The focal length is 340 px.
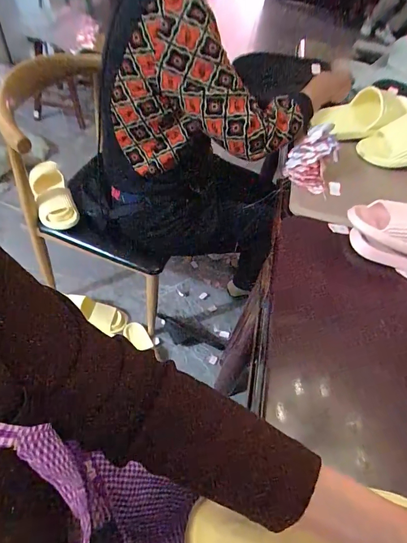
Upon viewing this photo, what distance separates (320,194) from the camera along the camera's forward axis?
0.660m

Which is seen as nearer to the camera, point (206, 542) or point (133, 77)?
point (206, 542)

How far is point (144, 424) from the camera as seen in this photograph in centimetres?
30.4

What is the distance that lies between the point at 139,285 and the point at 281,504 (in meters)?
1.077

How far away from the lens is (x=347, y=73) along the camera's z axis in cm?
79.9

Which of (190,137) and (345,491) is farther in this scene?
(190,137)

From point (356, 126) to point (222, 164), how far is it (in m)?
0.309

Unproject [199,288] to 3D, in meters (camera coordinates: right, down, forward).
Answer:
(-0.018, 0.072, 1.415)

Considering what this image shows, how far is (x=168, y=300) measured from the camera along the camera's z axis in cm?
134.2

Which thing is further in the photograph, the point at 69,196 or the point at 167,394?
the point at 69,196

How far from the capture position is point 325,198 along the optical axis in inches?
25.90

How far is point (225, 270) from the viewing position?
1.518 metres

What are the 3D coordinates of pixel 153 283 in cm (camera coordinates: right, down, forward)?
(-19.9, 4.6, 134.3)

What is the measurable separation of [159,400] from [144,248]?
0.710 m

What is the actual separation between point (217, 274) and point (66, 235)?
739 millimetres

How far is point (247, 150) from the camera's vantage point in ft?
2.378

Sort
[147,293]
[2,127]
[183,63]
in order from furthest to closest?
[147,293]
[2,127]
[183,63]

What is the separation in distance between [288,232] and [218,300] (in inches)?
31.19

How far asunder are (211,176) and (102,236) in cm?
34.8

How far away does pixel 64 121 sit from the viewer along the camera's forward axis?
1.823m

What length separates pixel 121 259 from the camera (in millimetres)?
926

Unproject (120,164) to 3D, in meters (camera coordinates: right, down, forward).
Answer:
(-0.202, -0.260, 0.819)

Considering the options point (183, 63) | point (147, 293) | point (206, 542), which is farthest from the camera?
point (147, 293)
